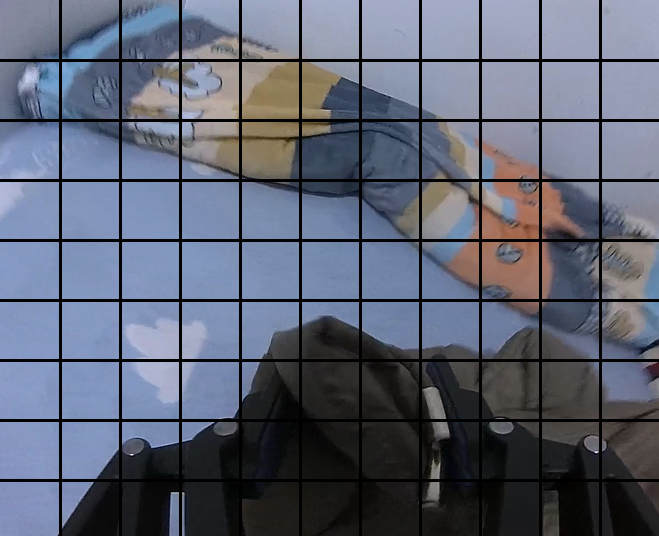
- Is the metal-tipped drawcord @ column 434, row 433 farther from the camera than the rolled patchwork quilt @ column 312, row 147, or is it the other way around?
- The rolled patchwork quilt.
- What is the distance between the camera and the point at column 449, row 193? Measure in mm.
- 428 mm.
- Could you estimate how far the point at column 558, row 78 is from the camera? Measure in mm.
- 591 mm.
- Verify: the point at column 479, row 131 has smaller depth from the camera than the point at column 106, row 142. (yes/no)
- No.
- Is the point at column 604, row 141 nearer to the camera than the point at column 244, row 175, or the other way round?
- The point at column 244, row 175.
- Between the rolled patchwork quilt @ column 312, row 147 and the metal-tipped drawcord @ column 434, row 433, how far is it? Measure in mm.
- 403 mm.
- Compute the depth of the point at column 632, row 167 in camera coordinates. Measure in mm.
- 642 mm.
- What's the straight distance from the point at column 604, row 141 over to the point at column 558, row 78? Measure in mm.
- 244 mm.
